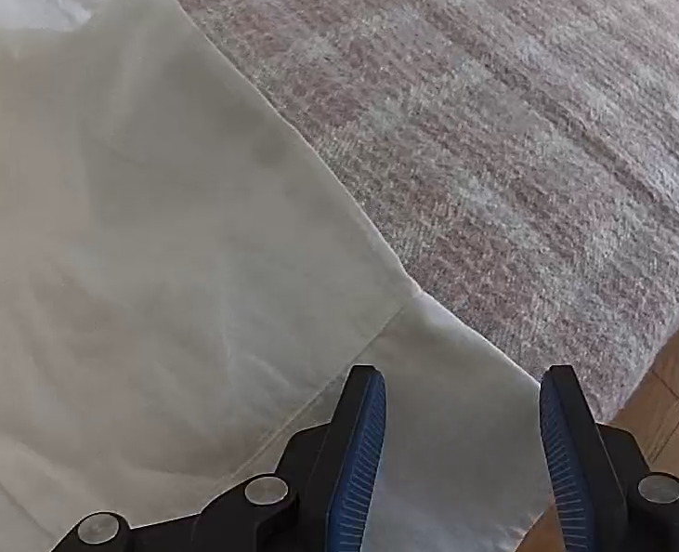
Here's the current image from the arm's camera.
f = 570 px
### Please compute the straight-line distance between the surface at [516, 221] and the surface at [594, 469]. [millimetres] Digits only.
96

### What's the distance to the surface at [19, 120] from the camera position? [millimetres] Digits only.
152

### In three-dimensional space, how far apart are the surface at [19, 120] and the surface at [215, 151]? [millimetres] Digits only.
67

